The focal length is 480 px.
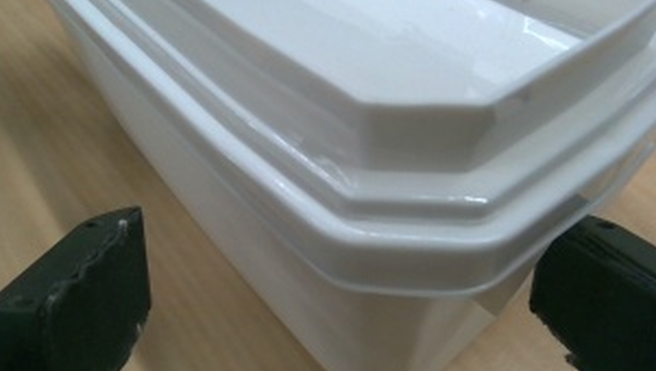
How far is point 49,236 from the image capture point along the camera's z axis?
0.715ft

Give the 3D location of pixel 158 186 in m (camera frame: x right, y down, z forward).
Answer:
(-0.086, 0.001, 0.233)

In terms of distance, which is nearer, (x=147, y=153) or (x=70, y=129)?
(x=147, y=153)

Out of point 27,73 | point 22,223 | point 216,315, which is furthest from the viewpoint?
point 27,73

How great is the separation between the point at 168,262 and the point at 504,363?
0.463ft

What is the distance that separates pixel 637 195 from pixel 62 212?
26.7 centimetres

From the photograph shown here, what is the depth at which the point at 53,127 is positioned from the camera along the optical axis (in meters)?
0.27

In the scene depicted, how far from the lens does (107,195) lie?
232 millimetres

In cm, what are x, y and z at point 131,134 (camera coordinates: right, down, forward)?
(-10.3, -2.7, 24.3)

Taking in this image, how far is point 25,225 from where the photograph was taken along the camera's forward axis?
0.730 ft

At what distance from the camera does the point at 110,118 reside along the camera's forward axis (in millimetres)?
267

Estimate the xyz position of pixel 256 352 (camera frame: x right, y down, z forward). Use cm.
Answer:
(-2.8, 6.4, 17.8)

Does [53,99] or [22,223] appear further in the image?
[53,99]

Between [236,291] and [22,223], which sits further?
[22,223]

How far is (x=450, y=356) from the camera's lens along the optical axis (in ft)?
0.54

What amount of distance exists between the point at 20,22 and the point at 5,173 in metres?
0.16

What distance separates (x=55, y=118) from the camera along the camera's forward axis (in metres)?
0.27

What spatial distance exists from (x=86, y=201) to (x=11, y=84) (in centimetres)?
12.8

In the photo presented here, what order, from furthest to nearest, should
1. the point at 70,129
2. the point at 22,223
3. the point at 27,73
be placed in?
the point at 27,73, the point at 70,129, the point at 22,223

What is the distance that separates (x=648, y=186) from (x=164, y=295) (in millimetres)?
216

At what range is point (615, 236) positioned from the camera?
0.08 m

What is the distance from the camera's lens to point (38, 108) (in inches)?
10.94

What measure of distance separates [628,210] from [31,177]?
11.36 inches
